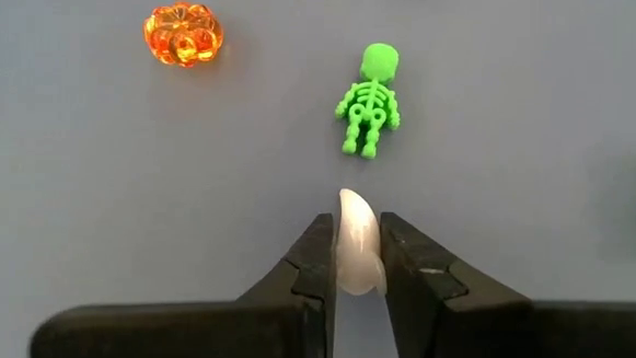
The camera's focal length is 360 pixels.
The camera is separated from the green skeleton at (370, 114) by 11 centimetres.
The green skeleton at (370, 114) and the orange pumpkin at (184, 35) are 6 centimetres apart.
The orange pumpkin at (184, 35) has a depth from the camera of 11 centimetres.
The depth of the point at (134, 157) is 12 centimetres.
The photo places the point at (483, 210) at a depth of 11 centimetres.
